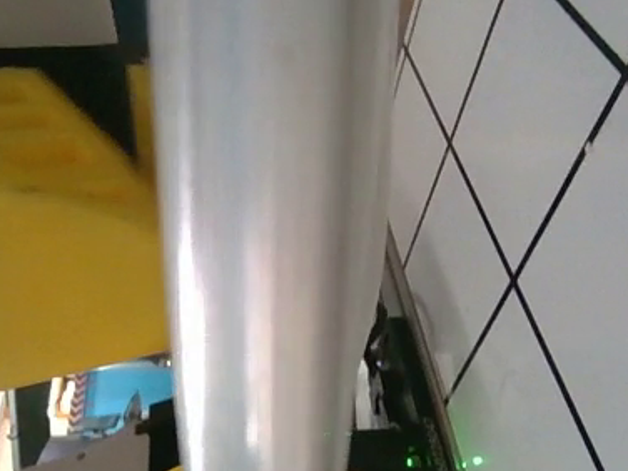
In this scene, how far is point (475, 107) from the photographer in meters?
0.337

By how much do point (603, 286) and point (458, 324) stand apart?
12.0 centimetres

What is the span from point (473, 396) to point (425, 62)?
0.197 m

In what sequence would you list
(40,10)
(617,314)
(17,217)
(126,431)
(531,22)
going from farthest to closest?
(126,431)
(531,22)
(617,314)
(40,10)
(17,217)

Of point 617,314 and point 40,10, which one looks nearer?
point 40,10

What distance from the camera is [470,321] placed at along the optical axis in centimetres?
33.6

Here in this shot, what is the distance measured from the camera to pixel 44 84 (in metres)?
0.109

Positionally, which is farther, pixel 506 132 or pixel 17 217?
pixel 506 132

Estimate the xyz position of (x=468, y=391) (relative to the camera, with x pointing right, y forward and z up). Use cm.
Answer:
(7.6, 33.4, -7.8)

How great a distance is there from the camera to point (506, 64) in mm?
306

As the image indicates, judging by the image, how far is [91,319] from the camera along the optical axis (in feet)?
0.267

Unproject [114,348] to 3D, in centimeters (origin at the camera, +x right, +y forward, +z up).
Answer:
(-2.6, 8.2, -1.5)

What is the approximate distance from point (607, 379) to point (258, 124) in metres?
0.222

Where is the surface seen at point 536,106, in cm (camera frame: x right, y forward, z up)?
(9.0, 28.0, 5.2)

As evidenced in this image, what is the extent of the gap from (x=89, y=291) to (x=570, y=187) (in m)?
0.216

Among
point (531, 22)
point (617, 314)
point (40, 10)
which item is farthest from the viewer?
point (531, 22)

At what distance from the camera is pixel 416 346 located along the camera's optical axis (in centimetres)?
40.6

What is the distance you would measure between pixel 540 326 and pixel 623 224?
62 mm

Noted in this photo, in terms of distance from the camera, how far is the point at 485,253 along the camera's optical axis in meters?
0.322

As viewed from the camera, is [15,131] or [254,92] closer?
[254,92]

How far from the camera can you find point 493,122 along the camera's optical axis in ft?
1.040

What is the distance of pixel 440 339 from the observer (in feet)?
1.216

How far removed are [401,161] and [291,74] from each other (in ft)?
1.330
